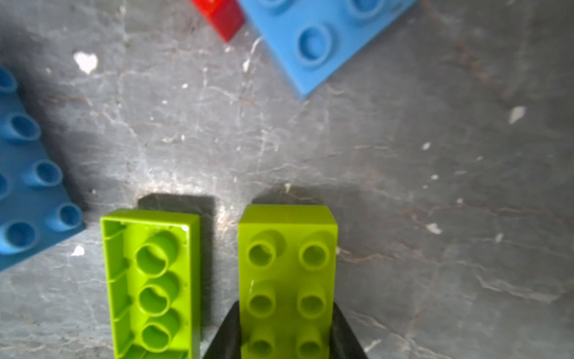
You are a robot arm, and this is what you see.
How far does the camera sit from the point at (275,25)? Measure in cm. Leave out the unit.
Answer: 6.2
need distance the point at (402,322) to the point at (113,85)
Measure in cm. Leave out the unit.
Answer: 14.8
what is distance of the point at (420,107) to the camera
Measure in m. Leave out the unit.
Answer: 0.082
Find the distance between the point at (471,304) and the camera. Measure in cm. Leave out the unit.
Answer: 9.7
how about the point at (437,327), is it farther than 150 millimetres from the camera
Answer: No
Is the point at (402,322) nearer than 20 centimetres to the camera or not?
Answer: Yes
